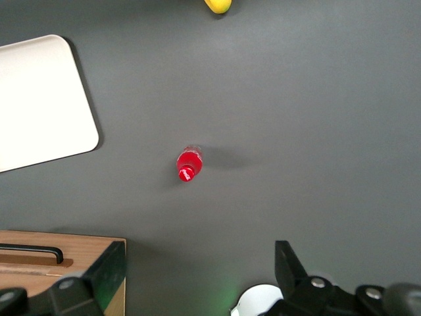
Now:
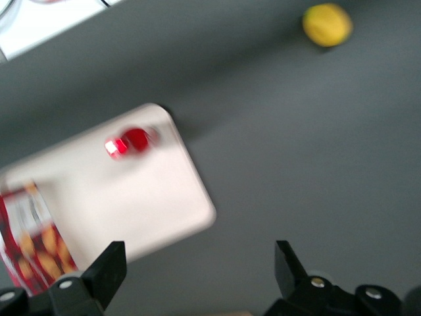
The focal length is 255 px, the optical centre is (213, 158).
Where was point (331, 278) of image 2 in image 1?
[204, 227]
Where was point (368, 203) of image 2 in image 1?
[245, 165]
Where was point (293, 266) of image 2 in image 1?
on the gripper
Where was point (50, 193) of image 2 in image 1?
out of view
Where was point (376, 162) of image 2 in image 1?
[256, 130]
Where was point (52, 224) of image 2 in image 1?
out of view
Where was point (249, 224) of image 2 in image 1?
[136, 166]
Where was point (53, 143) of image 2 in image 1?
out of view
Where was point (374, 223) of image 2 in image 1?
[248, 185]
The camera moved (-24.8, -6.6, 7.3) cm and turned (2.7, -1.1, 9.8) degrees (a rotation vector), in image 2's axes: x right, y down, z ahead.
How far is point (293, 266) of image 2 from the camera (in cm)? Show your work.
Match in image 1: it moves with the camera, so can't triangulate
Depth by eye: about 10.6 cm
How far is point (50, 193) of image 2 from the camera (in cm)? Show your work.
Match in image 1: out of view, so can't triangulate
Depth by eye: about 51.7 cm
